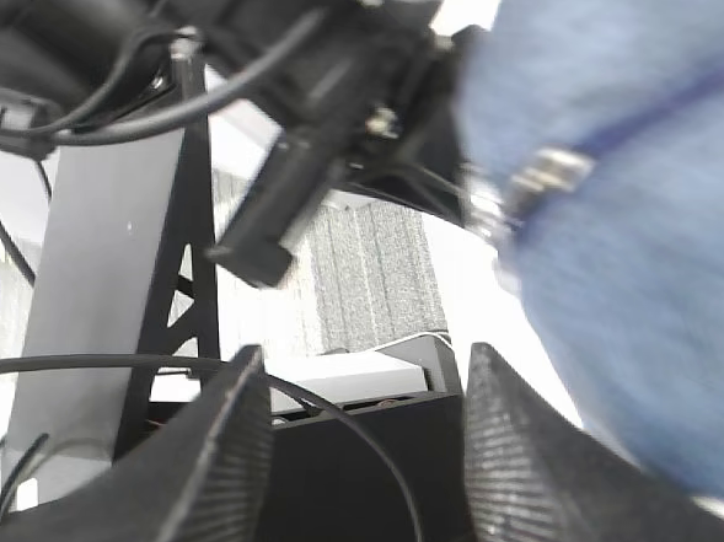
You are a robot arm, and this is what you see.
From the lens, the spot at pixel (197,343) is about 46.5 cm away.
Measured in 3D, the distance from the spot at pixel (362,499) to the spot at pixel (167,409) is 23.4 cm.
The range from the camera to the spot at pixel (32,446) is 43.8 cm.
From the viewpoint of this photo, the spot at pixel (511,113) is 11.3 cm away.
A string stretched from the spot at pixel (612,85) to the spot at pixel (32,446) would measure 46.5 cm.
